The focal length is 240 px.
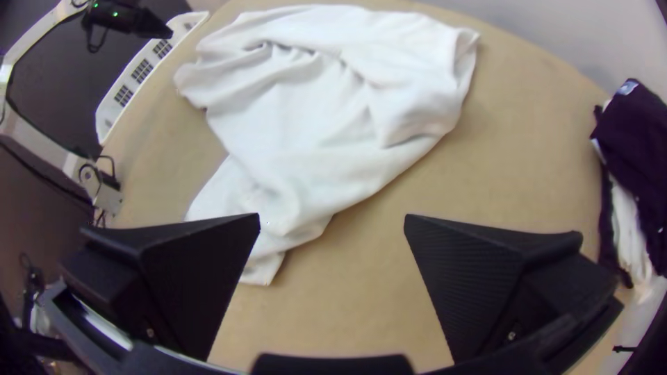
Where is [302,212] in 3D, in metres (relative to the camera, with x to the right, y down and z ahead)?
(-0.029, 0.050, 0.218)

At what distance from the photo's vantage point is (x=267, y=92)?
33.7 centimetres

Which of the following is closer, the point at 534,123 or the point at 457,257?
the point at 457,257

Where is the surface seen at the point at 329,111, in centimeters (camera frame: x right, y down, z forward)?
(-0.5, -5.8, 28.5)

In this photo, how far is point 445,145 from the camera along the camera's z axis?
253 millimetres

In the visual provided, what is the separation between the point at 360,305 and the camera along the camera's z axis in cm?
20.1

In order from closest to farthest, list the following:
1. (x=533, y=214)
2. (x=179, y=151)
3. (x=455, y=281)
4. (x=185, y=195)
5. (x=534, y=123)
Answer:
(x=455, y=281) < (x=533, y=214) < (x=534, y=123) < (x=185, y=195) < (x=179, y=151)

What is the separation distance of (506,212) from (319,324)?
0.748 ft

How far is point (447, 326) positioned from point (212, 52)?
1.883 feet

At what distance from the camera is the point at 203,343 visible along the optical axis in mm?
53

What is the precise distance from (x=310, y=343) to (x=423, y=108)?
271 millimetres

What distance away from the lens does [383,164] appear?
0.766 ft

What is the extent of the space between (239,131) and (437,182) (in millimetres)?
260

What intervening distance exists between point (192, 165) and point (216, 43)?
297mm

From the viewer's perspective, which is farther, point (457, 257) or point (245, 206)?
point (245, 206)

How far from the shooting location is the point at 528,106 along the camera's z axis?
24.5cm

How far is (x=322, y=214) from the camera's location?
22.5 cm

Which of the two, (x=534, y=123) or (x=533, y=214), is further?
(x=534, y=123)

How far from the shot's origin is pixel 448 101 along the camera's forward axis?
0.232 metres

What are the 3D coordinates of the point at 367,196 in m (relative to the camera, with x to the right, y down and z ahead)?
(0.034, 0.038, 0.235)

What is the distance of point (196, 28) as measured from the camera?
0.577 meters

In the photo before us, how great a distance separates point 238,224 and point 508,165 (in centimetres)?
27.6

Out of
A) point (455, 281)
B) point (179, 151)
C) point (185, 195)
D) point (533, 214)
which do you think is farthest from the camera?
point (179, 151)
